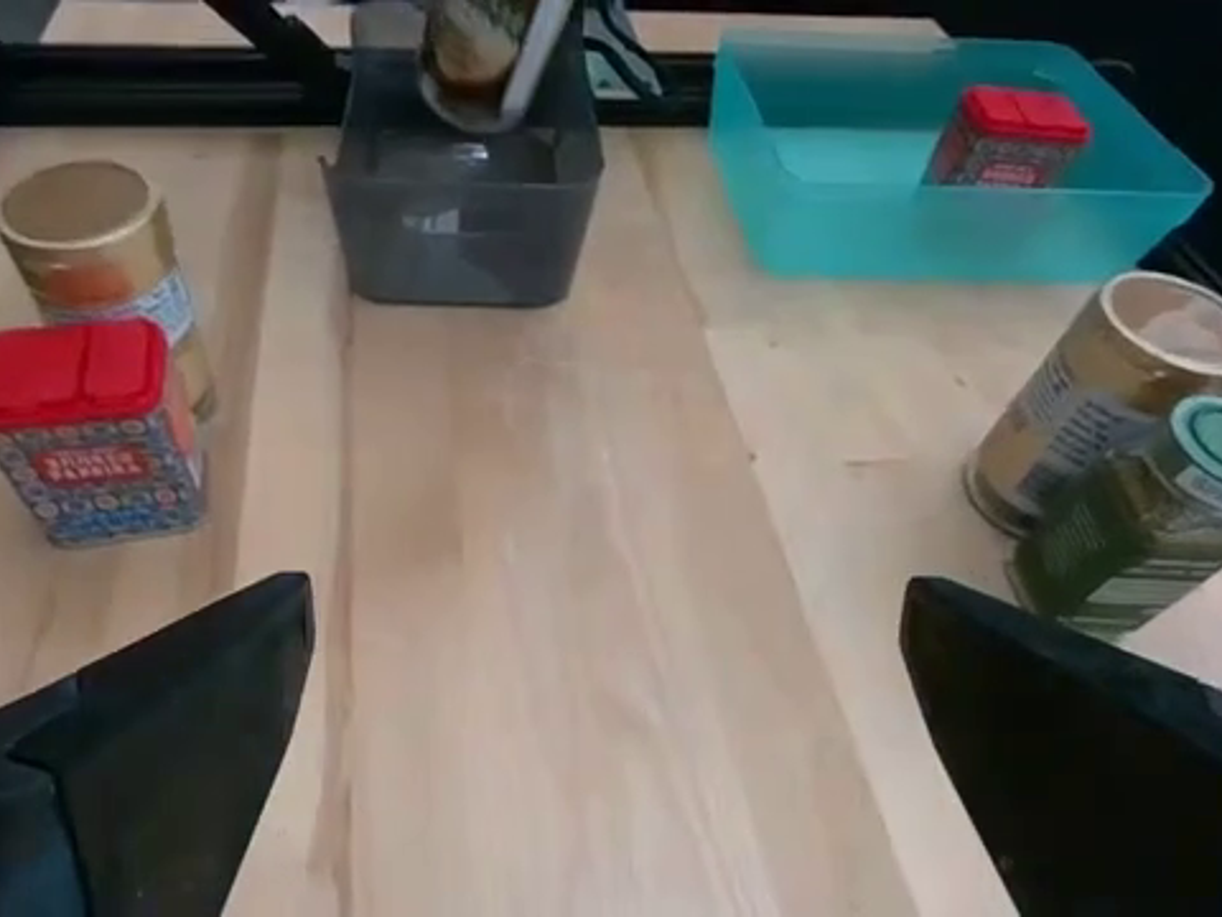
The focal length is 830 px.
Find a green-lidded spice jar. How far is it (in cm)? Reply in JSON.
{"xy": [1154, 520], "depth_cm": 28.7}
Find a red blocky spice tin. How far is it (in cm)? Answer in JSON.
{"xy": [80, 419], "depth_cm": 28.9}
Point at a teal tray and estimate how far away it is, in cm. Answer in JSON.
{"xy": [833, 105], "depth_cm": 58.5}
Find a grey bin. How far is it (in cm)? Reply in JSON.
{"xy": [459, 205], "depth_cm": 39.5}
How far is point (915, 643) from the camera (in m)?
0.103
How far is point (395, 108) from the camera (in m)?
0.522
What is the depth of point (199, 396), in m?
0.375
